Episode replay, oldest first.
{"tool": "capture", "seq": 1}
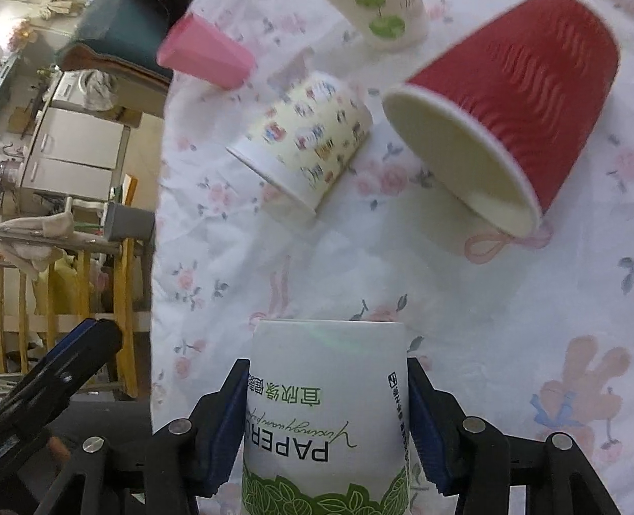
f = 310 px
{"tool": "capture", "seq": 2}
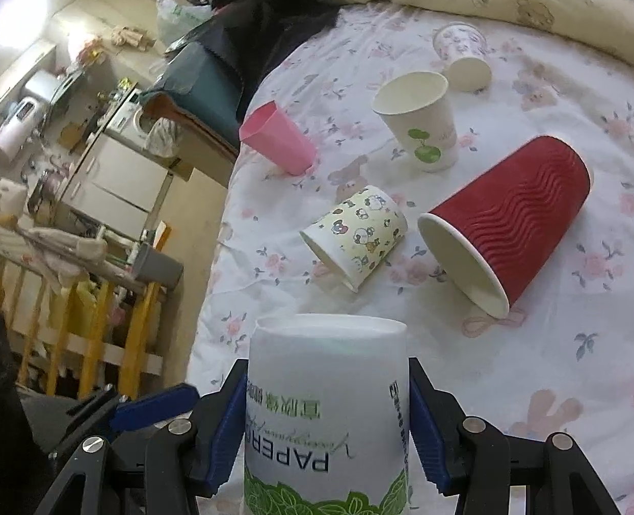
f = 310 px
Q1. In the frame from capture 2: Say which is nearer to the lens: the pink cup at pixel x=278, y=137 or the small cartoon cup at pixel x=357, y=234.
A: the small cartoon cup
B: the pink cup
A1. A: the small cartoon cup

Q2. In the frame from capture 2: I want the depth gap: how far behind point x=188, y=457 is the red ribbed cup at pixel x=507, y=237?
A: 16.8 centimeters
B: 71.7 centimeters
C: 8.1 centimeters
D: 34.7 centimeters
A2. C: 8.1 centimeters

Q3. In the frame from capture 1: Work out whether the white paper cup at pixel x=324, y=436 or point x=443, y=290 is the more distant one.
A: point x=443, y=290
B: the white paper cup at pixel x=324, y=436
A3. A: point x=443, y=290

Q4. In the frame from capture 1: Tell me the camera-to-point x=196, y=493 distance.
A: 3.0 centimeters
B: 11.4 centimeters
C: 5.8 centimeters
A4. C: 5.8 centimeters

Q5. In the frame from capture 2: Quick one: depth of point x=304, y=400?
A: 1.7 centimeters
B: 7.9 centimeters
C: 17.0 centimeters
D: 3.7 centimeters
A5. B: 7.9 centimeters

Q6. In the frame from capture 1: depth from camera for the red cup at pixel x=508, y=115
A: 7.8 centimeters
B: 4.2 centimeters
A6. A: 7.8 centimeters

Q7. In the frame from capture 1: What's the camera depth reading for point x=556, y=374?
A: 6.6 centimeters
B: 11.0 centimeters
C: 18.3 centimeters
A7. B: 11.0 centimeters

